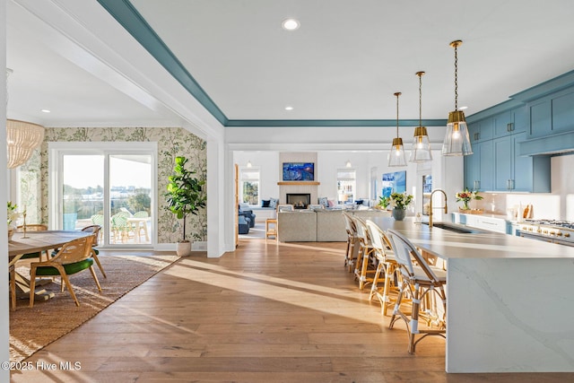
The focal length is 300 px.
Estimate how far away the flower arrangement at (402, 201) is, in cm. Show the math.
Endpoints: (388, 200), (412, 200)
Physical span ≈ 32.7 cm
Apparent span = 412 - 388 = 24 px
Distance = focal length · physical span / apparent span = 300 · 32.7 / 24 = 408.8 cm
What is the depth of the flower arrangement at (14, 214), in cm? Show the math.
Endpoints: (9, 201), (9, 225)
Physical span ≈ 28.2 cm
Apparent span = 225 - 201 = 24 px
Distance = focal length · physical span / apparent span = 300 · 28.2 / 24 = 352.5 cm
